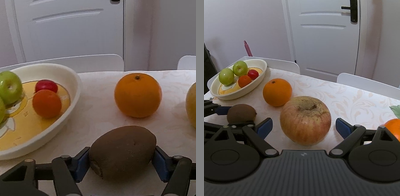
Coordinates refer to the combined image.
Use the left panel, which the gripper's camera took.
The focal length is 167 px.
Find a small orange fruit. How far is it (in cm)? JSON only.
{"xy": [47, 104], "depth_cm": 18.7}
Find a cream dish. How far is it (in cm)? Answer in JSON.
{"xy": [19, 147], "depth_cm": 13.3}
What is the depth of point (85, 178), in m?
0.15
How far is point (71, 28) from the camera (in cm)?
100.2
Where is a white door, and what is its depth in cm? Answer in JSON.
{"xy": [71, 8], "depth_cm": 90.9}
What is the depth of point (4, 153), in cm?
12.6
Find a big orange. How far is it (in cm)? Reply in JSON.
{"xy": [138, 95], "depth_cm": 18.9}
